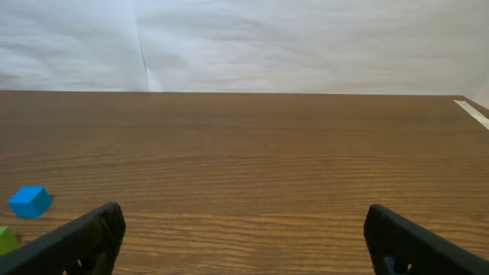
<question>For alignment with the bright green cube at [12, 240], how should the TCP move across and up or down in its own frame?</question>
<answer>left 24.8 centimeters, down 14.6 centimeters</answer>
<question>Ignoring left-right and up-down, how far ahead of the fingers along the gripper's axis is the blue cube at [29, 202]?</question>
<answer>14.5 centimeters</answer>
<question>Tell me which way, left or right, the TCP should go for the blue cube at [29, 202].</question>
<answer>left</answer>
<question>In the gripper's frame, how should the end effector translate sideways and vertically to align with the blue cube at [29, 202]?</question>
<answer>left 25.5 centimeters, down 13.0 centimeters</answer>
